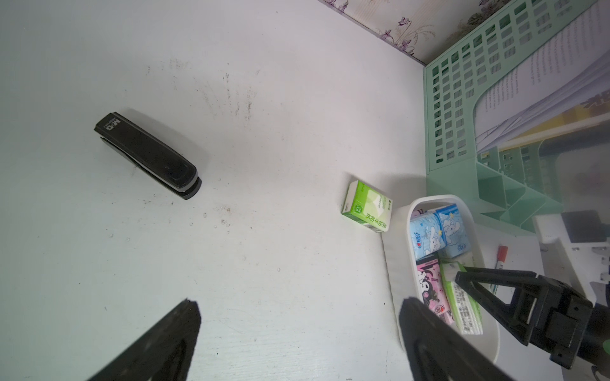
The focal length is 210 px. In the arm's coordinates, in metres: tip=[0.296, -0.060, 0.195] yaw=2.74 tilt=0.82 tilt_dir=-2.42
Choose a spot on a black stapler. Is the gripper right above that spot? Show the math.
Black stapler: pixel (134, 143)
Going straight down, the gripper lands at: (236, 268)
Gap right in the picture ~ -0.112 m
Gap up in the picture ~ 0.119 m
Picture right, in the arm's axes = (cos(yaw), sin(yaw)) = (cos(2.74), sin(2.74)) = (-0.920, 0.391)
Picture up, in the arm's axes = (-sin(yaw), cos(yaw)) = (-0.391, -0.920)
Move = gap right * picture right + gap up * picture up = -0.112 * (-0.920, 0.391) + 0.119 * (-0.391, -0.920) = (0.057, -0.153) m
New position = tip + move = (0.296, -0.060) + (0.057, -0.153) = (0.353, -0.213) m
Distance to move = sqrt(0.057**2 + (-0.153)**2) = 0.163 m
Lined up (within 0.02 m)? 0.163 >= 0.02, so no
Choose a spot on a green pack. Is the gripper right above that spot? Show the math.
Green pack: pixel (367, 207)
Going straight down, the gripper lands at: (236, 268)
Gap right in the picture ~ 0.183 m
Gap up in the picture ~ 0.078 m
Picture right, in the arm's axes = (cos(yaw), sin(yaw)) = (cos(2.74), sin(2.74)) = (-0.920, 0.391)
Picture up, in the arm's axes = (-sin(yaw), cos(yaw)) = (-0.391, -0.920)
Move = gap right * picture right + gap up * picture up = 0.183 * (-0.920, 0.391) + 0.078 * (-0.391, -0.920) = (-0.199, 0.000) m
New position = tip + move = (0.296, -0.060) + (-0.199, 0.000) = (0.097, -0.060) m
Distance to move = sqrt((-0.199)**2 + 0.000**2) = 0.199 m
Lined up (within 0.02 m)? 0.199 >= 0.02, so no
